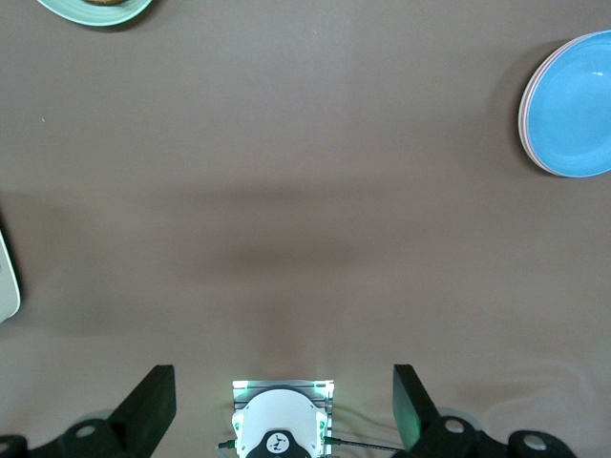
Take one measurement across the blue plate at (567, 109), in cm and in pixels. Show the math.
Real span ~ 18.4 cm
Edges: (567, 47), (567, 176)
Apparent span = 176 - 47 = 129 px
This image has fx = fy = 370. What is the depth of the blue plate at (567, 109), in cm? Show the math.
Distance from the camera = focal length * real span / apparent span = 370 * 18.4 / 129 = 52.8 cm
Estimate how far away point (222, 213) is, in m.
0.584
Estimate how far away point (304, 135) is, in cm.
54.8
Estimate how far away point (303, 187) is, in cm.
57.4
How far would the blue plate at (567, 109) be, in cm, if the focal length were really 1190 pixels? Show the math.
Distance from the camera = focal length * real span / apparent span = 1190 * 18.4 / 129 = 169.7 cm
